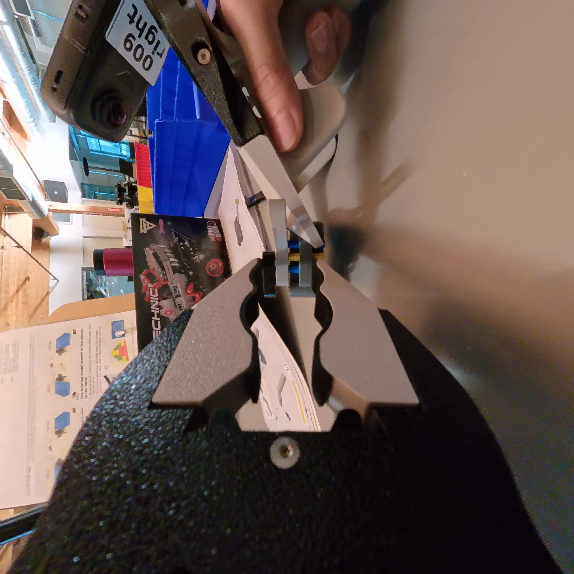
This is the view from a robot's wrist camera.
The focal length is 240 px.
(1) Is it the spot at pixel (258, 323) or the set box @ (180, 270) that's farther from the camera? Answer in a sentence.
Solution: Of the spot at pixel (258, 323) and the set box @ (180, 270), the one sitting further away is the set box @ (180, 270).
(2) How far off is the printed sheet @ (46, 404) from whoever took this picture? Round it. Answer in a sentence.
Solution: The distance between the lens and the printed sheet @ (46, 404) is 41 cm.
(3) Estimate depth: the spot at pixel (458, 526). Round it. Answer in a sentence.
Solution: The spot at pixel (458, 526) lies at roughly 4 cm from the camera.
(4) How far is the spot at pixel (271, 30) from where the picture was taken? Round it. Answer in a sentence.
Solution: The spot at pixel (271, 30) lies at roughly 11 cm from the camera.
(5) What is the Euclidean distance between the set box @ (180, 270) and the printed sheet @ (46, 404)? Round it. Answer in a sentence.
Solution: Taking depth into account, the set box @ (180, 270) and the printed sheet @ (46, 404) are 33 cm apart.
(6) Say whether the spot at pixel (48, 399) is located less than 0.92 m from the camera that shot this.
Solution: Yes.
